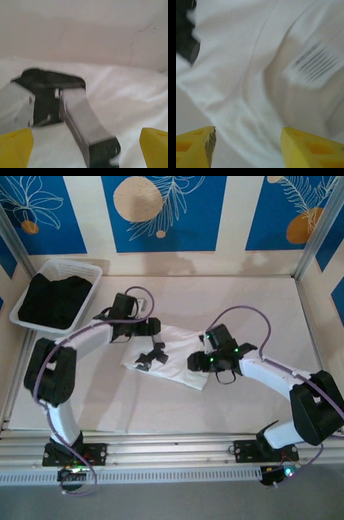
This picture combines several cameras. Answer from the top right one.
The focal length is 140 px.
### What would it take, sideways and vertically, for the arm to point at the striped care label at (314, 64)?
To point right at the striped care label at (314, 64), I need to shift 6.2 cm right and 3.0 cm up.

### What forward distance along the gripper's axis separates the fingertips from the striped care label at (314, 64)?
The forward distance from the fingertips along the tool axis to the striped care label at (314, 64) is 5.6 cm.

